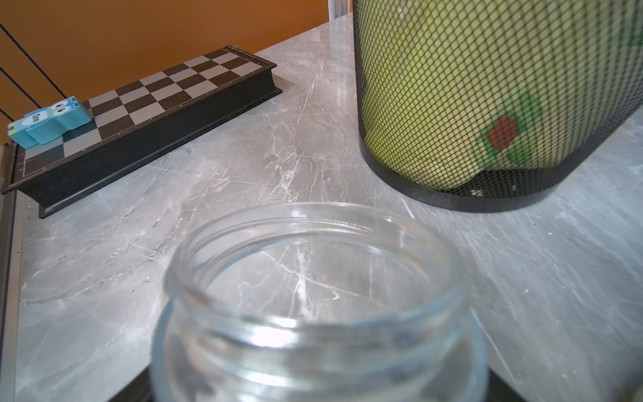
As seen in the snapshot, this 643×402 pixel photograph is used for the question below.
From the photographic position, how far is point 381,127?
189 mm

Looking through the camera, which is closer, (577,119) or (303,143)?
(577,119)

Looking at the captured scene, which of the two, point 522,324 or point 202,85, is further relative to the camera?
point 202,85

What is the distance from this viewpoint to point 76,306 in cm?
17.2

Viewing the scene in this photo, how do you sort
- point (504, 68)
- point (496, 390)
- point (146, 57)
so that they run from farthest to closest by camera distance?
point (146, 57) > point (504, 68) > point (496, 390)

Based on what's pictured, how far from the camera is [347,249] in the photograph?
0.181 meters

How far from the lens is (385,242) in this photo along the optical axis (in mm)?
180

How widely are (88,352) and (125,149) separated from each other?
0.196 meters

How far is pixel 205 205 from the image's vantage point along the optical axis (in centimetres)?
22.5

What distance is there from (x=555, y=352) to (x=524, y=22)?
158 millimetres

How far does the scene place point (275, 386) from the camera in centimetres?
8.2

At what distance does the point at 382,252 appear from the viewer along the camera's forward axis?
0.576ft

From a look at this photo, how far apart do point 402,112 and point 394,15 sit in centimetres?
5.5

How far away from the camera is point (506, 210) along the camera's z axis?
187 millimetres

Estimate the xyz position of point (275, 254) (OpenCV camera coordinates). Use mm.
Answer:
(-37, 39, 184)

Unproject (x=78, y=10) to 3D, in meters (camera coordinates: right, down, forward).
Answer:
(-0.366, -0.266, 0.330)

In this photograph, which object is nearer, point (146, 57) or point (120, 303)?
point (120, 303)

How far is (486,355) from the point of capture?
0.434ft

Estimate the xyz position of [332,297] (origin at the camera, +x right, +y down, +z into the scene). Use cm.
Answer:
(0.7, 6.2, 15.9)

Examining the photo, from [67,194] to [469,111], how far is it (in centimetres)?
38.0

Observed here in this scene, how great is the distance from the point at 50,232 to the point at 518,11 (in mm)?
390

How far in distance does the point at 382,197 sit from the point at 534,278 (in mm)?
113

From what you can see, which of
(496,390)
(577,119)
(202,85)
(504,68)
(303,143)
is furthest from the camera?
(202,85)
